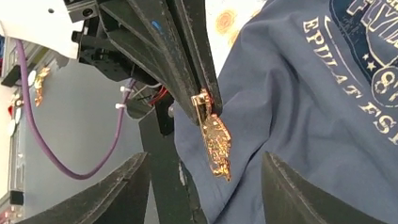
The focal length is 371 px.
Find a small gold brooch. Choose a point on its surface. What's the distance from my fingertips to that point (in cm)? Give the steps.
Where the fingertips would meet: pixel (204, 159), depth: about 14.9 cm
Small gold brooch: pixel (215, 137), depth: about 16.7 cm
Ahead = object depth - fingertip depth = 16.7 - 14.9 = 1.8 cm
Right of the fingertips: about 0.4 cm
Down from the fingertips: about -0.7 cm
Distance = sqrt(ahead^2 + right^2 + down^2) = sqrt(1.8^2 + 0.4^2 + (-0.7)^2) = 2.0 cm
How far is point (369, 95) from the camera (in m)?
0.330
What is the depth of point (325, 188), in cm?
32.2
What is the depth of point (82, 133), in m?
0.663
